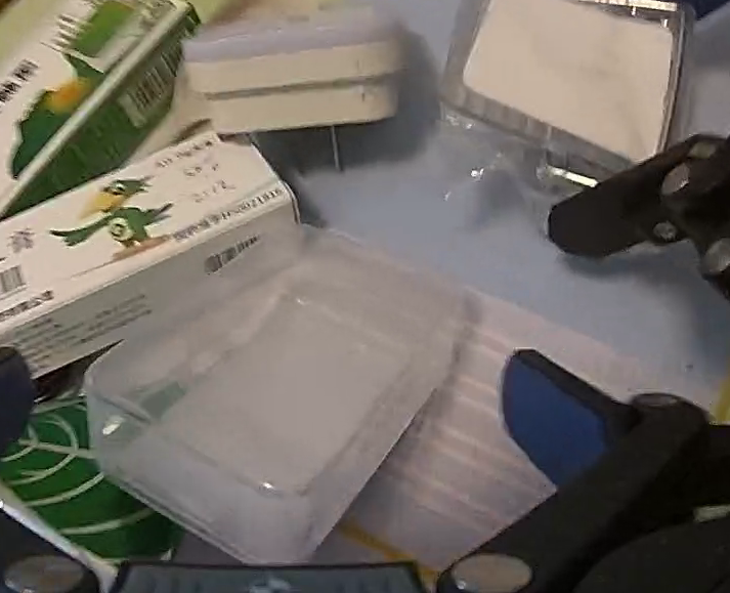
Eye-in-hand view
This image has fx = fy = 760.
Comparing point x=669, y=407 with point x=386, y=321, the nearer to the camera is point x=669, y=407.
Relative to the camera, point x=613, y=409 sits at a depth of 4.2 inches.
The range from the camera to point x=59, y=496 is 6.5 inches.
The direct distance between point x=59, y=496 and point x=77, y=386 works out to 2.0 inches.
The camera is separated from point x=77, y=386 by 8.3 inches.
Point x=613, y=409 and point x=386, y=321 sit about 4.2 inches from each other.
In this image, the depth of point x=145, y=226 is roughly 8.0 inches.
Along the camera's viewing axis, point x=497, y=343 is 8.3 inches out.
